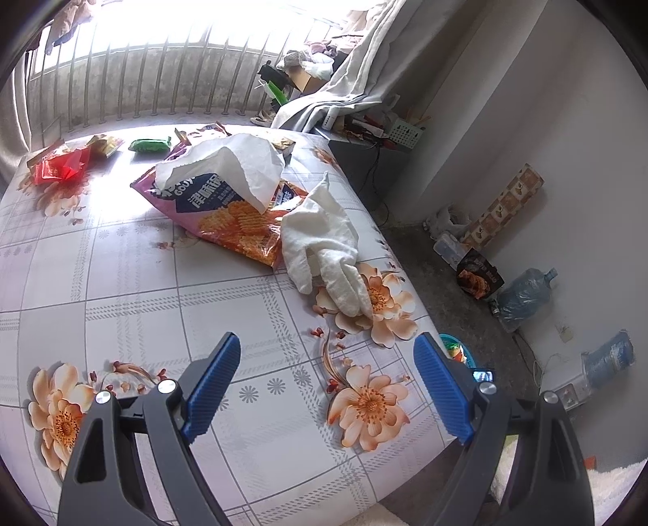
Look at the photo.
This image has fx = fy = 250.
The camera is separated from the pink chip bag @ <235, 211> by 28.6cm.
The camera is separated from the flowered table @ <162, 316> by 18.7cm.
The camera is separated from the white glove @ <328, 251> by 27.6cm.
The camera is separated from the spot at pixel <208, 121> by 150.2cm.
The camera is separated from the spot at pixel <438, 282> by 121.7cm.
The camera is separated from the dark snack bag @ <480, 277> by 119.0cm.
